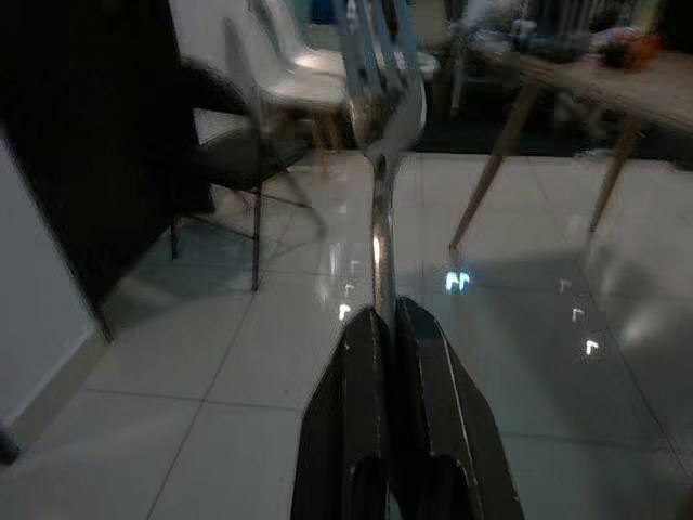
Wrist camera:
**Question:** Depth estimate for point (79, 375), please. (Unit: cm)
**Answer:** Close to 105.4 cm.

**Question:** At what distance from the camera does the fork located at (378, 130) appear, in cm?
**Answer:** Its depth is about 12.4 cm.

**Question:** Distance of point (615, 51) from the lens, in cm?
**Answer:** I'd say 92.0 cm.

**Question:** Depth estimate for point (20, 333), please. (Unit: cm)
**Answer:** Maybe 90.9 cm.

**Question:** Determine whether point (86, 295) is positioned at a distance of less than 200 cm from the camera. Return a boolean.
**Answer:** True

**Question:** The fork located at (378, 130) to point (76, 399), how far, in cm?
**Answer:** Roughly 116.4 cm.

